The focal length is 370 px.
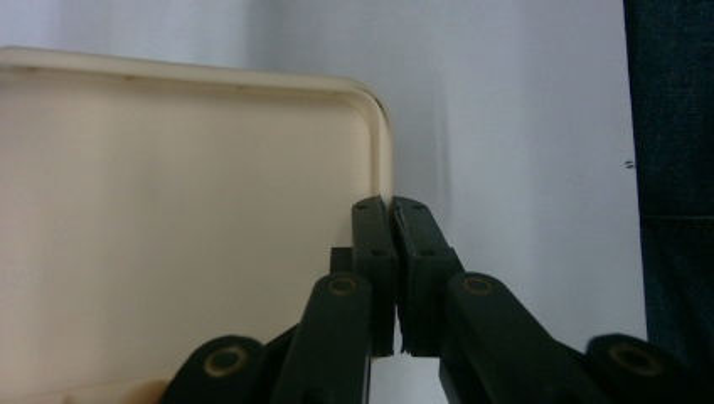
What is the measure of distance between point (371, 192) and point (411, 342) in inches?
2.31

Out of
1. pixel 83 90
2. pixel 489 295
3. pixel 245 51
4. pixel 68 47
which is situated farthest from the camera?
pixel 68 47

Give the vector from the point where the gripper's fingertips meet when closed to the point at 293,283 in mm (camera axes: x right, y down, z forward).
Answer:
(-32, 21, 16)

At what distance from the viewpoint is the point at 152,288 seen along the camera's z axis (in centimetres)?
12.4

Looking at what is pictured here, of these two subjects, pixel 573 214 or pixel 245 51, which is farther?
pixel 245 51

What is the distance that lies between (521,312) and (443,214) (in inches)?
3.43

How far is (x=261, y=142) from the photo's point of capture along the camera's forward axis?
0.405 ft

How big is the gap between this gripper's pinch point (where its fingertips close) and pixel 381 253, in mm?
33

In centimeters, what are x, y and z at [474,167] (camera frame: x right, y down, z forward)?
(4.7, -1.4, 14.7)

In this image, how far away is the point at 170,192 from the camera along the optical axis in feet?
0.400

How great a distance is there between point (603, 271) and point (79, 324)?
185 millimetres

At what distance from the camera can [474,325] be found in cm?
6.0

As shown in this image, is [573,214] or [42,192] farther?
[573,214]

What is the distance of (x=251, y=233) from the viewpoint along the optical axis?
126 millimetres

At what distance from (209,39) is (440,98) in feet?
0.388

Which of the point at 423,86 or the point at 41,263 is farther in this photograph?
the point at 423,86

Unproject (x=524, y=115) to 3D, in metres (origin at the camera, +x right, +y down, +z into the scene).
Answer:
(0.066, -0.034, 0.144)

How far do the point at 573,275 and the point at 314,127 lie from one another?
0.110 m

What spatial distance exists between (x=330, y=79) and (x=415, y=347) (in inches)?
3.03

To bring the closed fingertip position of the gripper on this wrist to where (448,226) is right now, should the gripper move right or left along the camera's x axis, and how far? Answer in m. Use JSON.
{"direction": "right", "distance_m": 0.028}

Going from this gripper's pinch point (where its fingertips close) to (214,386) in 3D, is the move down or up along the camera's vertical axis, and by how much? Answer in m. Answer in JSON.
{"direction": "down", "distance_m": 0.018}

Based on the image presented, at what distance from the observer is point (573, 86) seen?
140 mm

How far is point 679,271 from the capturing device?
0.159 metres

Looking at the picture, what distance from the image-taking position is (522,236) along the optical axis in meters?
0.141

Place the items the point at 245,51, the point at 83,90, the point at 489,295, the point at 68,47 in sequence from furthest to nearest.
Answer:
the point at 68,47
the point at 245,51
the point at 83,90
the point at 489,295

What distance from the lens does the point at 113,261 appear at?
121mm

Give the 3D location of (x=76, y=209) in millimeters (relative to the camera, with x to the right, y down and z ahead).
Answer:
(-91, 2, 118)
